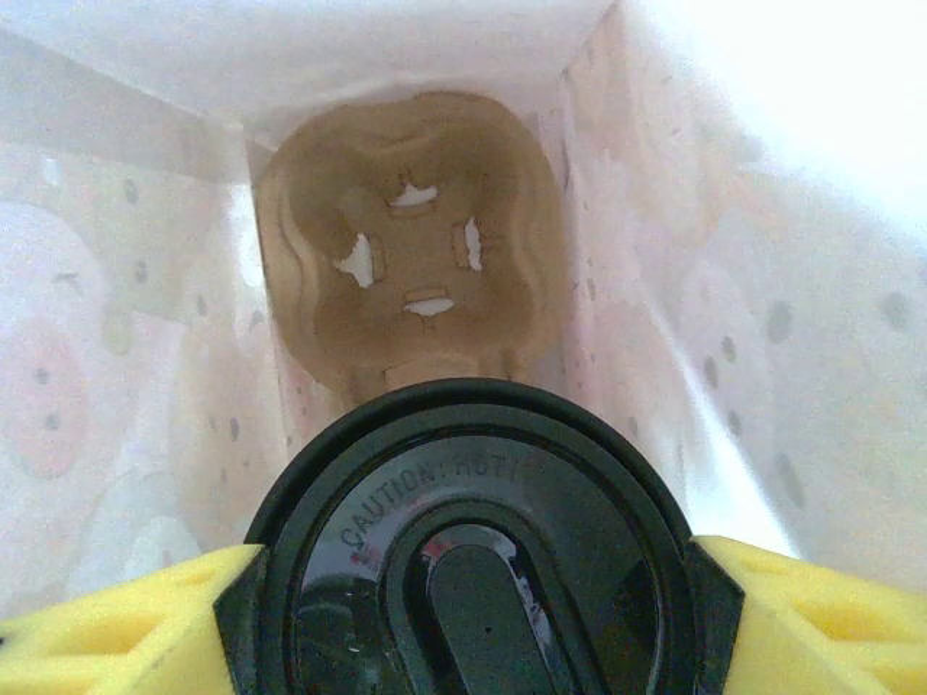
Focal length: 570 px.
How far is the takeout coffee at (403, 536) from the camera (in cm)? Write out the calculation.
Real size ≈ 7.0 cm
Edge pixels: (248, 536), (690, 536)
Size in the image = 690 - 248 = 442 px
Distance from the camera = focal length · real size / size in the image = 570 · 7.0 / 442 = 9.0 cm
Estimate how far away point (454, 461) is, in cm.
8.9
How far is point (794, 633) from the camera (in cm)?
6.1
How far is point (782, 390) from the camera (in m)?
0.093
